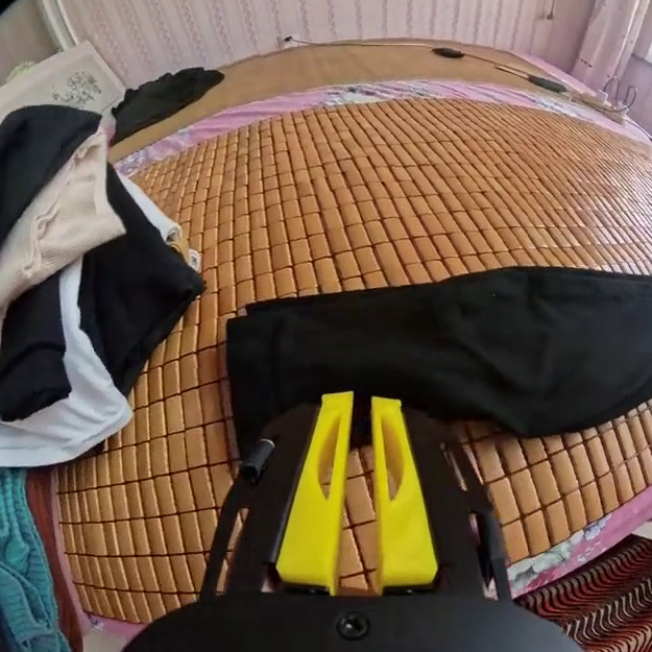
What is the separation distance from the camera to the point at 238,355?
304mm

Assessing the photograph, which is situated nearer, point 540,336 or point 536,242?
point 540,336

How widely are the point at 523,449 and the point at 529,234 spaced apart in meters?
0.314

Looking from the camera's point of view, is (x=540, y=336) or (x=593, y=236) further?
(x=593, y=236)

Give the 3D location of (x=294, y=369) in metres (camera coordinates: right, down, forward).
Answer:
(-0.031, 0.042, 0.285)

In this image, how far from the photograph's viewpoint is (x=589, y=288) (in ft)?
0.984

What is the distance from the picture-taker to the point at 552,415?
8.92 inches

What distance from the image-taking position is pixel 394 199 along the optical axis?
0.415 metres

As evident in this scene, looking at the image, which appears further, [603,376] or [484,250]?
[484,250]

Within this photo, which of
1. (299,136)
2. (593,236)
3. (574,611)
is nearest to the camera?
(574,611)

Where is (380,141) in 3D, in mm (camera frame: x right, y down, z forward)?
(91, -361, 515)

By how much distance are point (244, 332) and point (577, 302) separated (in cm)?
40.8

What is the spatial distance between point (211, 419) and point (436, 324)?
25.5 cm

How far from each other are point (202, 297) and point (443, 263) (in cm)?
30.8

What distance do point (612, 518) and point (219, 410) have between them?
455 mm

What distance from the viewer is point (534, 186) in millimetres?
427

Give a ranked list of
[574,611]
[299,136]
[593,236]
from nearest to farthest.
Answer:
[574,611] → [593,236] → [299,136]

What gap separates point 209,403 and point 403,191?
397 millimetres

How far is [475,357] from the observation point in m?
0.264

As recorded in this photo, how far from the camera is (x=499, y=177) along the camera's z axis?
0.440 metres

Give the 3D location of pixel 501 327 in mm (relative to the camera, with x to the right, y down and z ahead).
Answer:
(186, -6, 281)

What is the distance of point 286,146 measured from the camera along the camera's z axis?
0.543 meters

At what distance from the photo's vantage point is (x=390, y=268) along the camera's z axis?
35.0 centimetres
